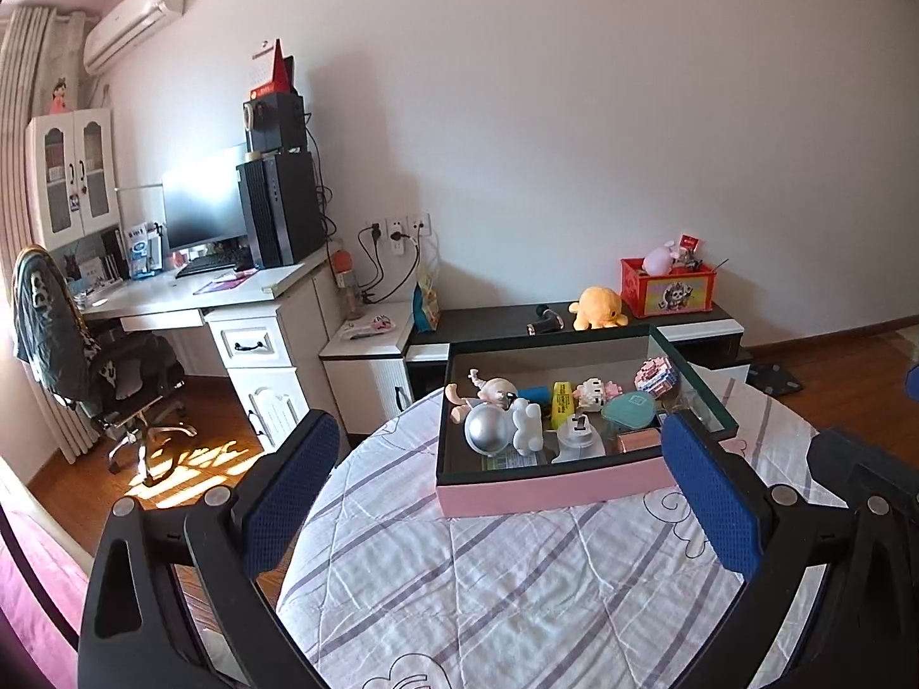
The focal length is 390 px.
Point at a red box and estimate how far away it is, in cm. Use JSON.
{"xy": [649, 296], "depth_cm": 132.5}
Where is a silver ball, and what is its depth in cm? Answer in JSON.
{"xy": [487, 424], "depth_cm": 33.0}
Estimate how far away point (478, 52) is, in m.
1.227
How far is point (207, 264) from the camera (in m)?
1.287
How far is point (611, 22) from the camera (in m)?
1.176
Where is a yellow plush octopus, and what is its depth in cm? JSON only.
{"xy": [599, 307], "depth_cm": 125.4}
